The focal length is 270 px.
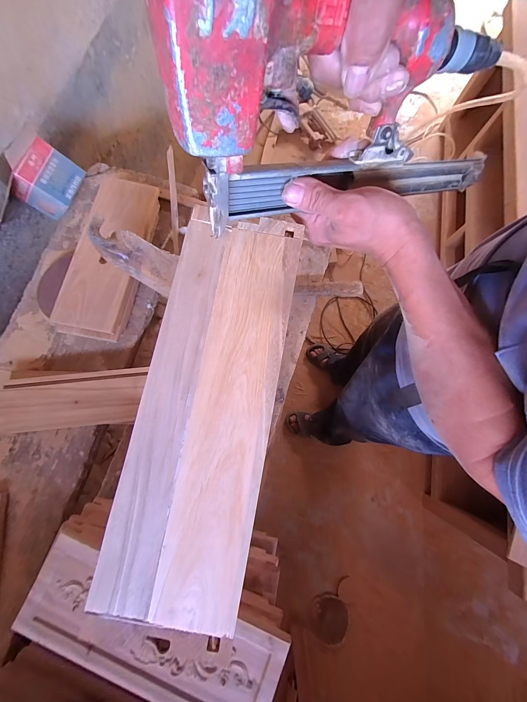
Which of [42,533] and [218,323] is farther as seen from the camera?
[42,533]

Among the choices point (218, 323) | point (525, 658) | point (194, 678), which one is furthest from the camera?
point (525, 658)

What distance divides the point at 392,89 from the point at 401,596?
180.1cm

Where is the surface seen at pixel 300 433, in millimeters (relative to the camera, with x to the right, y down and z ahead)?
(172, 383, 1231)

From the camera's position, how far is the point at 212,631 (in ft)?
0.643

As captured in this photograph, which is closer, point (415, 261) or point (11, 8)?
point (415, 261)

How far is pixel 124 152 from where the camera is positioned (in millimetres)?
946

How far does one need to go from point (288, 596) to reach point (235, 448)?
4.968 ft

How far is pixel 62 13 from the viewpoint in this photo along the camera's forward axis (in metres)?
0.610

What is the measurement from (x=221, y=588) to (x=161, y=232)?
2.316 ft

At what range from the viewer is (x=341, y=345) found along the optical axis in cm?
131.6

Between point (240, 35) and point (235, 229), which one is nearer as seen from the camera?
point (240, 35)

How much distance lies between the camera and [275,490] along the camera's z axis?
123.3cm

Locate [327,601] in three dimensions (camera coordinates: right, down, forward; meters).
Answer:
(0.284, 1.118, 1.184)

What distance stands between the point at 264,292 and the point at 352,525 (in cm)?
135.9

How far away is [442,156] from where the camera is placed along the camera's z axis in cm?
138.6

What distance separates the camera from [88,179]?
68.1cm

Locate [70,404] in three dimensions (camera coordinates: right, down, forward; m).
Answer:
(-0.405, 0.112, 0.556)

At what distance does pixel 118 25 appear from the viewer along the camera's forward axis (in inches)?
29.72

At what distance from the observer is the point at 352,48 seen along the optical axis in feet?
0.538

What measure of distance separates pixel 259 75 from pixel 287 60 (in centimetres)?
3.1

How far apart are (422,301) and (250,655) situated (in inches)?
20.73

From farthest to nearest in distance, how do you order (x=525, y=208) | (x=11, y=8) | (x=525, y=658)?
1. (x=525, y=658)
2. (x=525, y=208)
3. (x=11, y=8)
